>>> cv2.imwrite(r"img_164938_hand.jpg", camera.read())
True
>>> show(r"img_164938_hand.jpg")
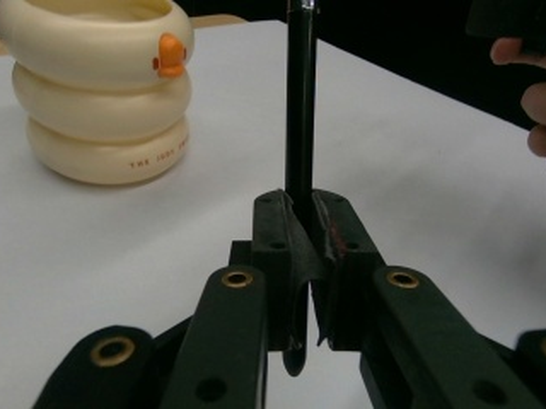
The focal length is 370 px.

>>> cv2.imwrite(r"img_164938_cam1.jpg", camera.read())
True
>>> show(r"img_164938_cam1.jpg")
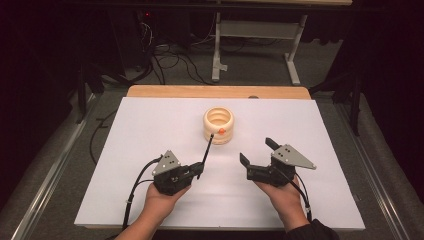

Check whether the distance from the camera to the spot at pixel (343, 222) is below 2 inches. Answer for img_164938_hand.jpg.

No.

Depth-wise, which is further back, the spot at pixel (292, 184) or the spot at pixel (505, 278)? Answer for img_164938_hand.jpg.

The spot at pixel (505, 278), it's more distant.

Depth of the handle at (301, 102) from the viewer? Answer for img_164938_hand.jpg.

I'd estimate 3.8 inches.

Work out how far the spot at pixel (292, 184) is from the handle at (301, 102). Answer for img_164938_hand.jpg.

0.9 inches

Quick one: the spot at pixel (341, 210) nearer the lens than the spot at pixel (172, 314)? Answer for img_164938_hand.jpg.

Yes.

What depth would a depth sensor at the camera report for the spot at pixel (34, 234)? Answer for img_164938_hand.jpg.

Approximately 7.8 inches.

